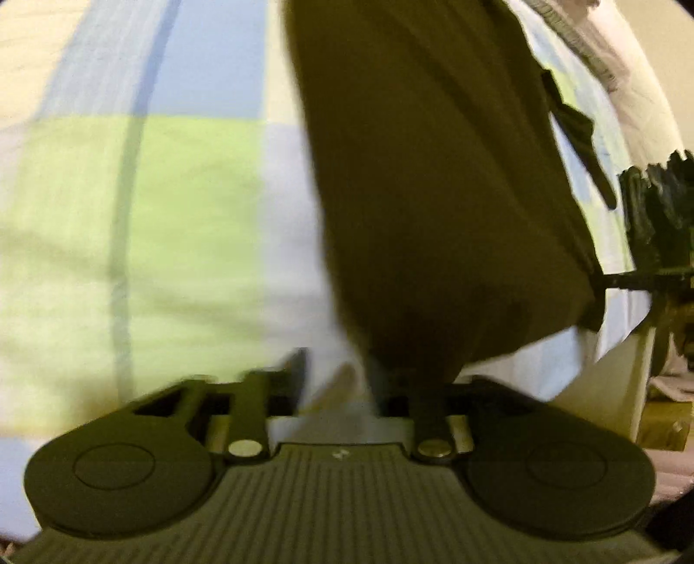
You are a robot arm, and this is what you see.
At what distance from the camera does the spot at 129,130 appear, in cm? 14.4 cm
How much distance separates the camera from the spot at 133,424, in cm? 6.1 cm
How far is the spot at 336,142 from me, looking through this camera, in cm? 19.8 cm
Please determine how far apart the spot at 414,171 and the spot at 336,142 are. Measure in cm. 5.7 cm
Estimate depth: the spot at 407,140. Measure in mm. 213 mm
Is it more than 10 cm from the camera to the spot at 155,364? yes
